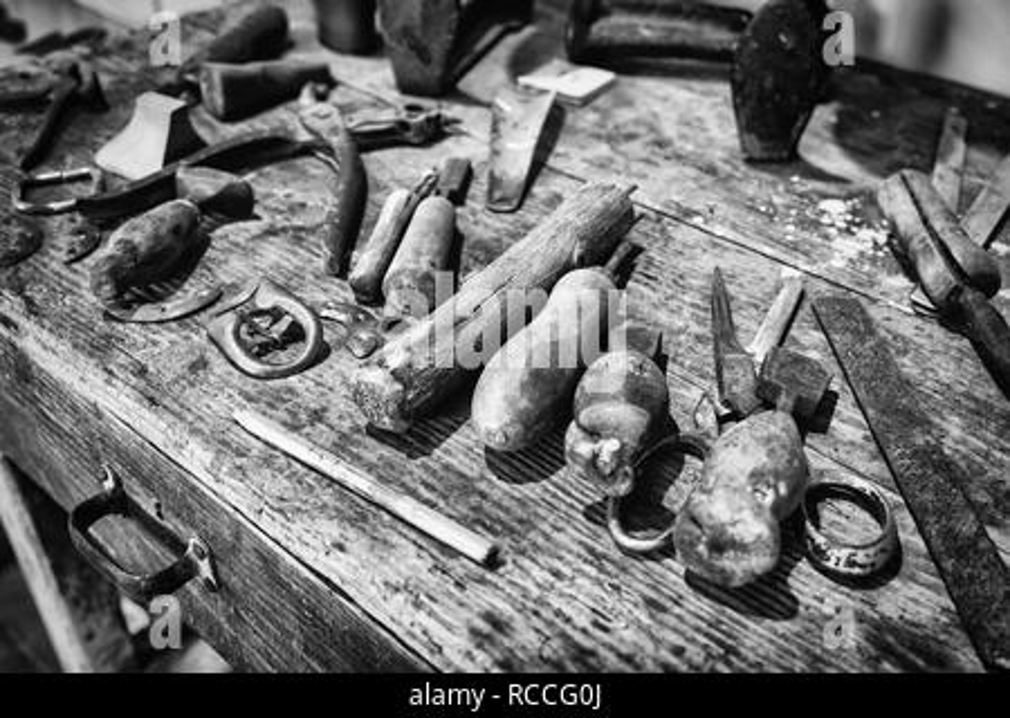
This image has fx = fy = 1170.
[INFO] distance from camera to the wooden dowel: 57.8 cm
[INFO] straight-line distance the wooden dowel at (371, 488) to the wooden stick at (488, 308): 11.8 cm
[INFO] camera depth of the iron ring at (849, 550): 53.8 cm
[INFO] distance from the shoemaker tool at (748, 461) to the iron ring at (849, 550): 6.5 cm
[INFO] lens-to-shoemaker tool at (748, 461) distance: 52.9 cm
